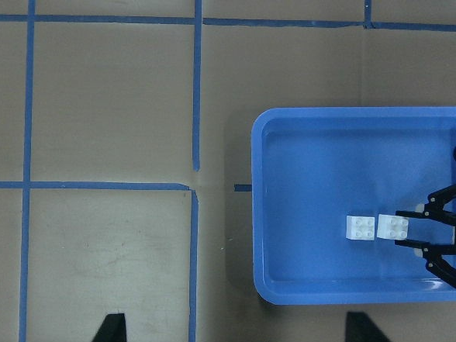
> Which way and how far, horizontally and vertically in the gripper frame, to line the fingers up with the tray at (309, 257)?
Right: 12.9 centimeters, down: 8.0 centimeters.
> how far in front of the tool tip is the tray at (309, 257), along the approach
34.7 centimeters.
